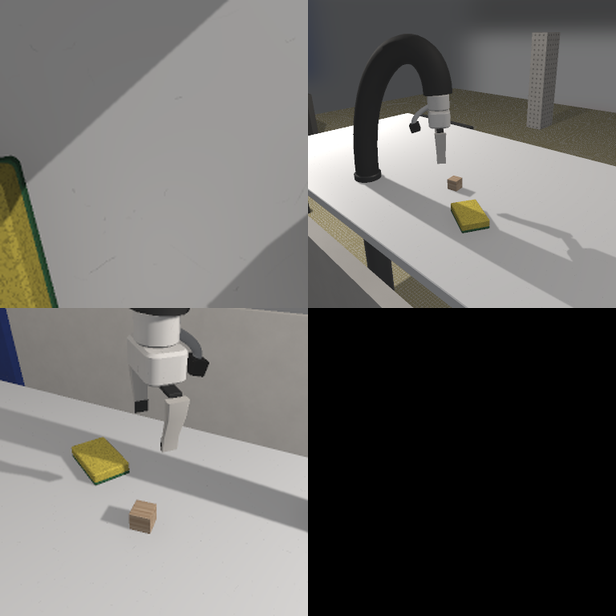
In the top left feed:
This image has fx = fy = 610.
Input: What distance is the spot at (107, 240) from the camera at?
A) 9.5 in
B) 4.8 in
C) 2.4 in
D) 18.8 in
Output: A
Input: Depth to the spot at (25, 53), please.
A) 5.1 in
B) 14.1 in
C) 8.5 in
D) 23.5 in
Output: C
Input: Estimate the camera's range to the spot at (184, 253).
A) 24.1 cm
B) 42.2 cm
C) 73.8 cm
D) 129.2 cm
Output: A
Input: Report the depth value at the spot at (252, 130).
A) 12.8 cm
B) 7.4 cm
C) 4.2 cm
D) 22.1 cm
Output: D
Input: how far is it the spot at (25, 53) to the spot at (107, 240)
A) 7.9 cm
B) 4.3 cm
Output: A
